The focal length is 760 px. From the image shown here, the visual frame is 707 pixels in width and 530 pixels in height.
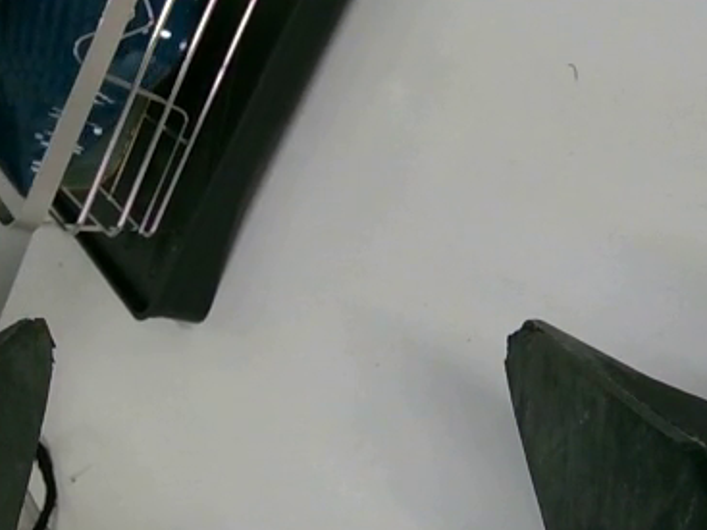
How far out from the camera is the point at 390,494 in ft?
1.174

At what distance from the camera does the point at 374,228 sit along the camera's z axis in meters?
0.402

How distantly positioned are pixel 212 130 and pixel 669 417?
0.380 meters

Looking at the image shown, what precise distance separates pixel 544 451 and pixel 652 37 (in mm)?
240

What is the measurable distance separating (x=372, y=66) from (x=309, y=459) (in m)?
0.220

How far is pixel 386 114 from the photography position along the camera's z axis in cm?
41.5

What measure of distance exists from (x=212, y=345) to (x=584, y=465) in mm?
379

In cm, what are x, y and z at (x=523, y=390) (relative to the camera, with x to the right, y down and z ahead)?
(3.1, 2.3, 14.4)

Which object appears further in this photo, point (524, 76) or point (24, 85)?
point (24, 85)

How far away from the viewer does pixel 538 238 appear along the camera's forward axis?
1.097ft

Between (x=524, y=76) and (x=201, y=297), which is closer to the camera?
(x=524, y=76)

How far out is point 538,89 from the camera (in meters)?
0.351

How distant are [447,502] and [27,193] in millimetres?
257

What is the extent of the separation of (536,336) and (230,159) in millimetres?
332

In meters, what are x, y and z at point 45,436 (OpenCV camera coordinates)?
(-0.249, 0.138, 0.599)

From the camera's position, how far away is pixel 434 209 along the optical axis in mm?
377

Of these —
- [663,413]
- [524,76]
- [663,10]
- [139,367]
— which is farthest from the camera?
[139,367]

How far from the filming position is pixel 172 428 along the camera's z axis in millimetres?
485

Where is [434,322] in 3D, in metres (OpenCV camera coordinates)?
(0.037, 0.027, 0.362)

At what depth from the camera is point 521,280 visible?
33.5cm

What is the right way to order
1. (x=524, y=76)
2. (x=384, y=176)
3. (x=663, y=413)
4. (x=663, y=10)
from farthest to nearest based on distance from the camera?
(x=384, y=176) → (x=524, y=76) → (x=663, y=10) → (x=663, y=413)

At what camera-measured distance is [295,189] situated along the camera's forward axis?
45.4 centimetres
